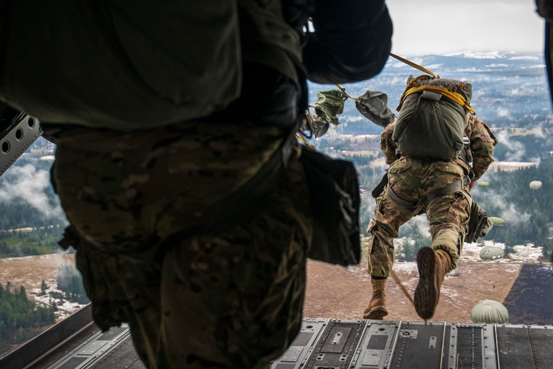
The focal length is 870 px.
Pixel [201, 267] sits 232 cm from the camera.
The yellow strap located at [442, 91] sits 460 cm from the camera.
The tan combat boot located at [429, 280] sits 406 cm from the camera.
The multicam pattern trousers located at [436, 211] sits 460 cm from the camera.
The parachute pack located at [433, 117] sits 453 cm from the camera.
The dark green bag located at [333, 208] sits 241 cm from the camera.
